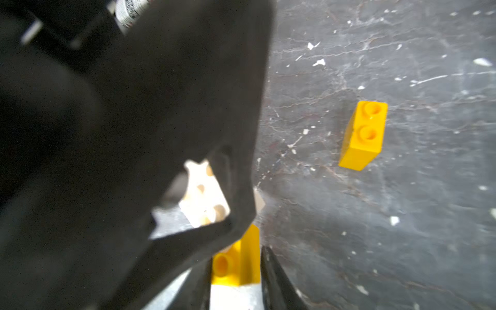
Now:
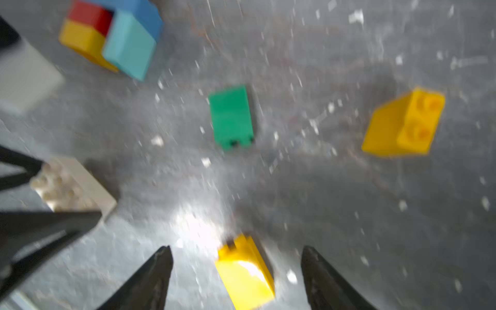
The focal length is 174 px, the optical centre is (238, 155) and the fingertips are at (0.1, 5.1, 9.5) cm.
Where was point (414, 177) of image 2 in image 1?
[400, 189]
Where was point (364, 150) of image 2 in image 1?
[341, 165]
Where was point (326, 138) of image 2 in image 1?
[303, 157]
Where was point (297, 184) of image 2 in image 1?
[280, 202]
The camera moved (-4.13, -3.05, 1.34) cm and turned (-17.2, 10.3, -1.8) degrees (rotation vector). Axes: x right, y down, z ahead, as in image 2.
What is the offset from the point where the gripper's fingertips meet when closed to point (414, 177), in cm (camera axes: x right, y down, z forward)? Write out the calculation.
In image 1: (400, 189)
Lens distortion: small
With the camera's turn undone = (400, 189) rotated by (17.2, -10.3, 1.8) degrees = (348, 139)
Disparity in x = 348 − 414 = -66 px
Pixels from centre = 348 − 238 = 110 px
Depth = (focal length × move right − pixels from centre × move ahead) / disparity = (174 × (-4.13) − 110 × 1.34) / (-66) = (-718.62 − 147.4) / (-66) = -866.02 / (-66) = 13.1 cm
Right of the camera = (x − centre x) × depth / focal length = (414 − 238) × 13.1 / 174 = 13.3 cm
Down from the camera = (y − centre y) × depth / focal length = (177 − 155) × 13.1 / 174 = 1.7 cm
Offset = (right, down, depth) − fingertips = (13.3, 1.7, 13.1) − (0.1, 5.1, 9.5) = (13.2, -3.4, 3.6) cm
If I closed now, would that point be between the fingertips? no
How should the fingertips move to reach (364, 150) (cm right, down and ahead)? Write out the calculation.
In image 1: (341, 165)
Lens distortion: small
With the camera's turn undone = (341, 165) rotated by (17.2, -10.3, 1.8) degrees = (305, 116)
Disparity in x = 305 − 364 = -59 px
Pixels from centre = 305 − 238 = 67 px
Depth = (focal length × move right − pixels from centre × move ahead) / disparity = (174 × (-4.13) − 67 × 1.34) / (-59) = (-718.62 − 89.78) / (-59) = -808.4 / (-59) = 13.7 cm
Right of the camera = (x − centre x) × depth / focal length = (364 − 238) × 13.7 / 174 = 9.9 cm
Down from the camera = (y − centre y) × depth / focal length = (150 − 155) × 13.7 / 174 = -0.4 cm
Offset = (right, down, depth) − fingertips = (9.9, -0.4, 13.7) − (0.1, 5.1, 9.5) = (9.8, -5.5, 4.2) cm
If I closed now, would that point be between the fingertips? no
